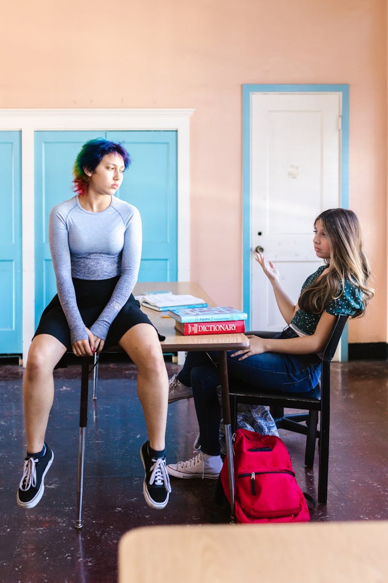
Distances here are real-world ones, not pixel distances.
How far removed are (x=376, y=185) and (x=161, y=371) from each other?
12.0 feet

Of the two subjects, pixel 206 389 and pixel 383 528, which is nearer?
pixel 383 528

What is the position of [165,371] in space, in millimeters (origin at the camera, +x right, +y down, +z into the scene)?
(-107, 298, 2166)

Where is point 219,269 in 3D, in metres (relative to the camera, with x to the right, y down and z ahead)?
(0.23, -0.20, 5.14)

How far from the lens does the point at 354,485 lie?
8.32 ft

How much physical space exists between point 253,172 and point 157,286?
181cm

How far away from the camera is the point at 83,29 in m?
4.90

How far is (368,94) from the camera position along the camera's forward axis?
505 cm

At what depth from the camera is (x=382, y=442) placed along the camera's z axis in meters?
3.08

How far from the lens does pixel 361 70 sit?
5027mm

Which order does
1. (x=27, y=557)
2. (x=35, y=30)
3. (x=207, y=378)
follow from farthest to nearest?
1. (x=35, y=30)
2. (x=207, y=378)
3. (x=27, y=557)

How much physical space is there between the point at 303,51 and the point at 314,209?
1.35m

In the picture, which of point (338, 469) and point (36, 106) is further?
point (36, 106)

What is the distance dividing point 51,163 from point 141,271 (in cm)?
120

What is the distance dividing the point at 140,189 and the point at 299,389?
306cm

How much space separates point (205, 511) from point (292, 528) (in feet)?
5.21

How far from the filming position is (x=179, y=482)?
2578mm

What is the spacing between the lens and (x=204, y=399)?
2420 mm

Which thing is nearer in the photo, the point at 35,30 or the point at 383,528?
the point at 383,528

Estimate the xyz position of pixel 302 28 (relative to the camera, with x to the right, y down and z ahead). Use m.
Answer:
(0.93, -2.24, 4.98)

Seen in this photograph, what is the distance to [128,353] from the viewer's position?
2.22m

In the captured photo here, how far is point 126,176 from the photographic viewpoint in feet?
16.5

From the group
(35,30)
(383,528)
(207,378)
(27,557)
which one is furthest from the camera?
(35,30)
